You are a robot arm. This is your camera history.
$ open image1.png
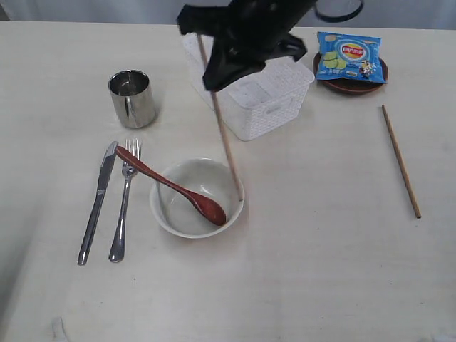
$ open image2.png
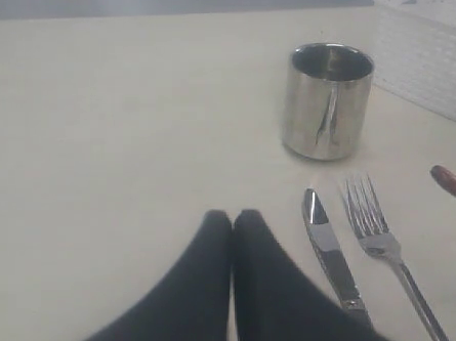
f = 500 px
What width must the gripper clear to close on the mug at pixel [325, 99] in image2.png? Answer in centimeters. 6.5 centimeters.
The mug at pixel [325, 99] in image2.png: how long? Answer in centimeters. 10.5 centimeters.
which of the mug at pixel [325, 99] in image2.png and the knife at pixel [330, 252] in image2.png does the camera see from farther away The mug.
